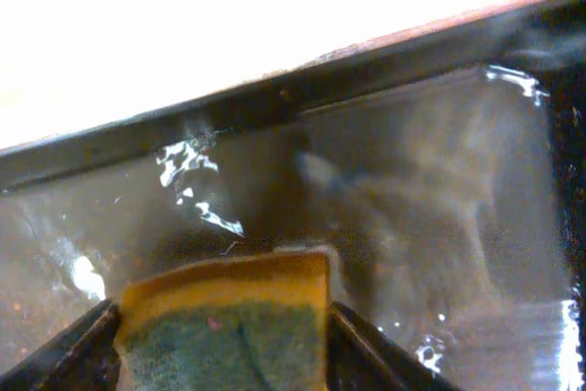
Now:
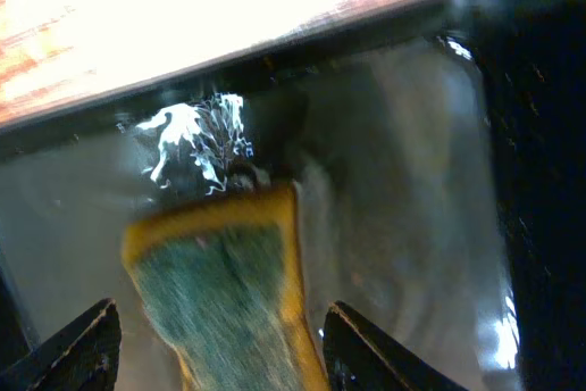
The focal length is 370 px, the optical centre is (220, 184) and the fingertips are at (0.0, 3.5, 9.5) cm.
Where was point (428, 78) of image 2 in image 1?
[480, 113]
